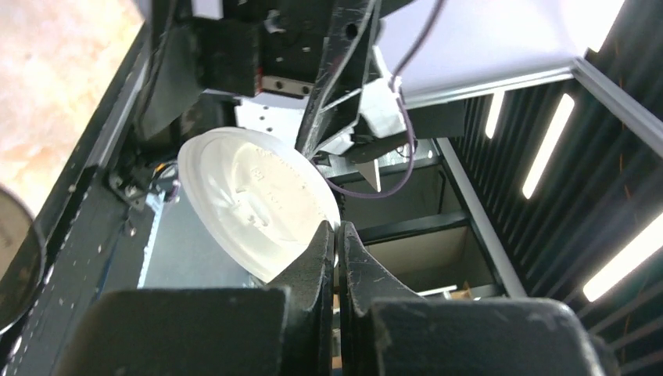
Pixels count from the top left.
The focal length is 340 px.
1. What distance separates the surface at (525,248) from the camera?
The camera is 371.6cm from the surface at (525,248).
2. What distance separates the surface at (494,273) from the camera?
The camera is 399.4cm from the surface at (494,273).
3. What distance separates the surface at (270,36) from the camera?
The camera is 23.6cm from the surface at (270,36).
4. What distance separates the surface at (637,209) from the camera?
The camera is 221.1cm from the surface at (637,209).
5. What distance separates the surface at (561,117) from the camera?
The camera is 263.9cm from the surface at (561,117).
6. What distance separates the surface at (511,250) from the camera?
The camera is 402.7cm from the surface at (511,250).
